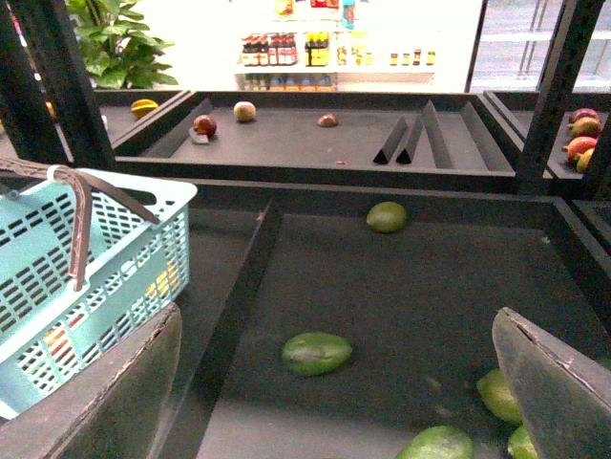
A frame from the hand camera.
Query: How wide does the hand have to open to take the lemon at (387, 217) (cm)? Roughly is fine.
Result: roughly 9 cm
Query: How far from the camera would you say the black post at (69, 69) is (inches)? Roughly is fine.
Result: roughly 34 in
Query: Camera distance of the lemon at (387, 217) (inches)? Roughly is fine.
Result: roughly 33 in
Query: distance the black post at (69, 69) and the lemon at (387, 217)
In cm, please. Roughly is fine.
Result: roughly 79 cm
